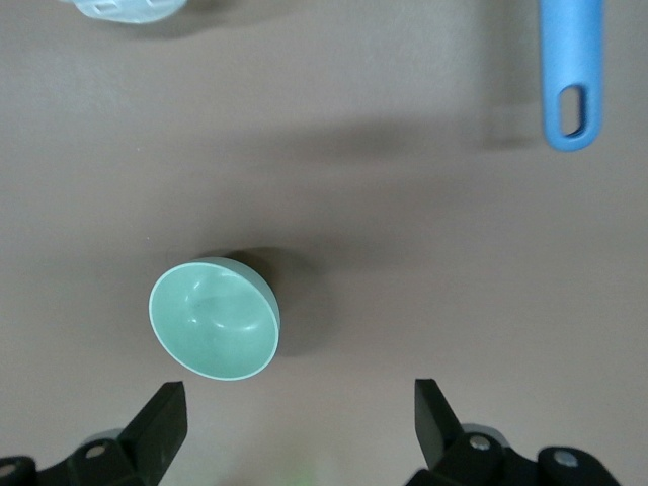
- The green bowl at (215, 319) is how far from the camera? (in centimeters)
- Maybe 43.5 cm.
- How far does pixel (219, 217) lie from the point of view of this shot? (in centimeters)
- 39.8 cm or so.
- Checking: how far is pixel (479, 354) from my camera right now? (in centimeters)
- About 40.3 cm from the camera.
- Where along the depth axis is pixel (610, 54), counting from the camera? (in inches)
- About 11.3 in from the camera.
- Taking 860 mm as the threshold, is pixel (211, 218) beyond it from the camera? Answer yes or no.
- no
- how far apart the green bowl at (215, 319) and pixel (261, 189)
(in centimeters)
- Around 16.0 cm, point to point.
